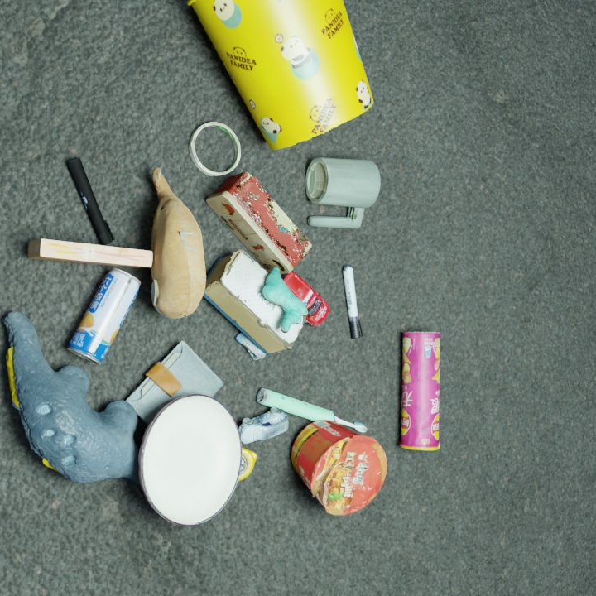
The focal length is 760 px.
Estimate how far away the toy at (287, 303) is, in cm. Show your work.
Edges: (267, 273), (300, 323)
Actual span ≈ 9.3 cm
Apparent span = √((300 − 267)² + (323 − 273)²) = 60 px
Depth = focal length × actual span ÷ apparent span = 760 × 9.3 ÷ 60 = 117.8 cm
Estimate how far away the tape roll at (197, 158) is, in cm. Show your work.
Edges: (215, 121), (215, 176)
Actual span ≈ 8.9 cm
Apparent span = 176 − 121 = 55 px
Depth = focal length × actual span ÷ apparent span = 760 × 8.9 ÷ 55 = 123.0 cm
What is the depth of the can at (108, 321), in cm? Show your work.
Edges: (128, 272), (83, 357)
Actual span ≈ 13.9 cm
Apparent span = √((128 − 83)² + (357 − 272)²) = 96 px
Depth = focal length × actual span ÷ apparent span = 760 × 13.9 ÷ 96 = 110.0 cm
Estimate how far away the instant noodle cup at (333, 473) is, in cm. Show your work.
Edges: (291, 463), (387, 463)
Actual span ≈ 15.8 cm
Apparent span = 387 − 291 = 96 px
Depth = focal length × actual span ÷ apparent span = 760 × 15.8 ÷ 96 = 125.1 cm
